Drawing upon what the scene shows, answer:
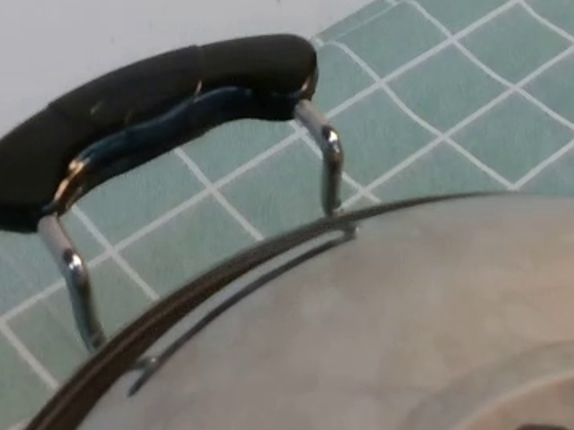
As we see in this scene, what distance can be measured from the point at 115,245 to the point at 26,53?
97 mm

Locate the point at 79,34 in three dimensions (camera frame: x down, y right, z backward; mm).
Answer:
(-72, -82, -396)

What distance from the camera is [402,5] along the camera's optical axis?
1.853 feet

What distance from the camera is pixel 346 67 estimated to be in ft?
1.726

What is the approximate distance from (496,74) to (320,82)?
9.7cm

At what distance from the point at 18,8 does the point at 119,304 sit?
0.412 feet

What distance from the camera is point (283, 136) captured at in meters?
0.489

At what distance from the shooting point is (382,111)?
1.654ft

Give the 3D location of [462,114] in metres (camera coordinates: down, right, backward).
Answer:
(-0.053, 0.092, -0.504)

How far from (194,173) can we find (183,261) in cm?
5.6

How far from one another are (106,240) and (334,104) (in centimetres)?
14.3

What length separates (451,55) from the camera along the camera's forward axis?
53.8 centimetres

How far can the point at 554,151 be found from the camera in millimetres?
486

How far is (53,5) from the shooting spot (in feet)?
1.242

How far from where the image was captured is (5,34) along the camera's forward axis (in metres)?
0.370

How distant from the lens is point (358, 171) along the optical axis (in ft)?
1.552

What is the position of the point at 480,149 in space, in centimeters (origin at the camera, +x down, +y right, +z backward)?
(-3.3, 9.8, -48.6)
